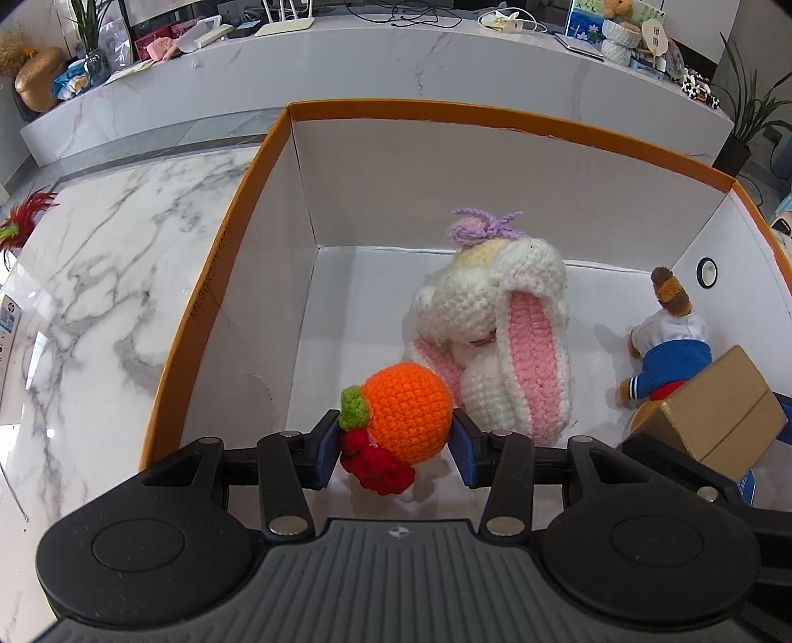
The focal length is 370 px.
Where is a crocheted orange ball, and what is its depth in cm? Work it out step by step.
Pixel: (411, 402)
Edges: (393, 365), (425, 460)
Span in the image = √((425 - 393)² + (460 - 365)²) = 100 px
Real span ≈ 3.7 cm
Distance from the camera = focal length · real span / span in the image = 370 · 3.7 / 100 = 13.7 cm
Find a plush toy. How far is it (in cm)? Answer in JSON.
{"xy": [493, 320], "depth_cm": 16.0}
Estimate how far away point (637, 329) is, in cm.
21.1
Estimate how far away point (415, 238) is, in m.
0.24
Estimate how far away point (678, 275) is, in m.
0.23
